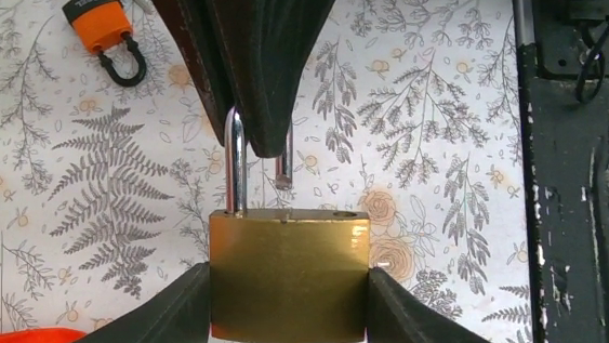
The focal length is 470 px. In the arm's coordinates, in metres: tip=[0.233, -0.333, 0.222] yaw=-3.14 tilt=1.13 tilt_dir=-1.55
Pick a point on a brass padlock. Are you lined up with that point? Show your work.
Brass padlock: at (289, 255)
Spot straight below the gripper: (289, 273)
Error right in the picture ≈ 0.000 m
Error up in the picture ≈ 0.003 m
Picture right, in the arm's axes = (cos(yaw), sin(yaw)) = (cos(-3.14), sin(-3.14)) = (-1.000, -0.002)
Picture up, in the arm's axes = (-sin(yaw), cos(yaw)) = (0.002, -1.000)
Move = error right × picture right + error up × picture up = 0.000 × (-1.000, -0.002) + 0.003 × (0.002, -1.000) = (0.000, -0.003) m
New position = tip + move = (0.233, -0.333) + (0.000, -0.003) = (0.233, -0.336) m
Distance to move = √(0.000² + (-0.003)²) = 0.003 m
Lined up (within 0.02 m)? 0.003 < 0.02, so yes
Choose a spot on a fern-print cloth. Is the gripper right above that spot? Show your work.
Fern-print cloth: at (94, 196)
Spot straight below the gripper: (289, 273)
Error right in the picture ≈ -0.167 m
Error up in the picture ≈ 0.088 m
Picture right, in the arm's axes = (cos(yaw), sin(yaw)) = (cos(-3.14), sin(-3.14)) = (-1.000, -0.002)
Picture up, in the arm's axes = (-sin(yaw), cos(yaw)) = (0.002, -1.000)
Move = error right × picture right + error up × picture up = -0.167 × (-1.000, -0.002) + 0.088 × (0.002, -1.000) = (0.167, -0.088) m
New position = tip + move = (0.233, -0.333) + (0.167, -0.088) = (0.400, -0.421) m
Distance to move = √(0.167² + (-0.088)²) = 0.189 m
Lined up (within 0.02 m)? 0.189 ≥ 0.02, so no
